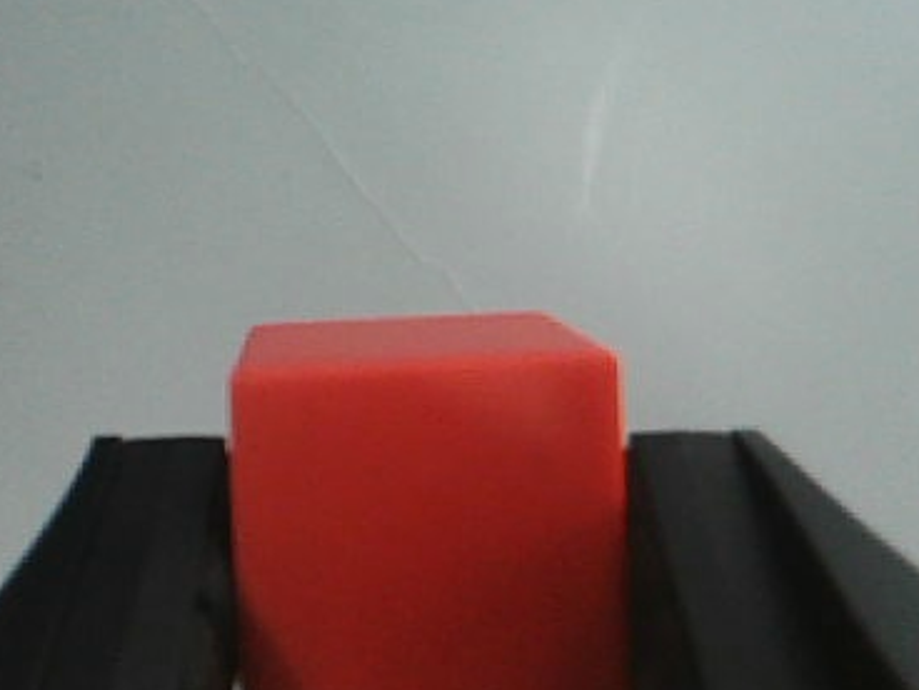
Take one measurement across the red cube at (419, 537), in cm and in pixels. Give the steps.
True size ≈ 3.1 cm
Edges: (234, 548), (623, 527)
Apparent size = sqrt((623 - 234)^2 + (548 - 527)^2) = 390 px
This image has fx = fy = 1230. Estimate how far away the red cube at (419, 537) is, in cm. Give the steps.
Depth = focal length * true size / apparent size = 1230 * 3.1 / 390 = 9.8 cm
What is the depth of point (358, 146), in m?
1.109
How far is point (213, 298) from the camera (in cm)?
104.4
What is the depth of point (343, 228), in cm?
107.6
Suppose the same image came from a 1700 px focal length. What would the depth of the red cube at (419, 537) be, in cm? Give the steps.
Depth = focal length * true size / apparent size = 1700 * 3.1 / 390 = 13.5 cm
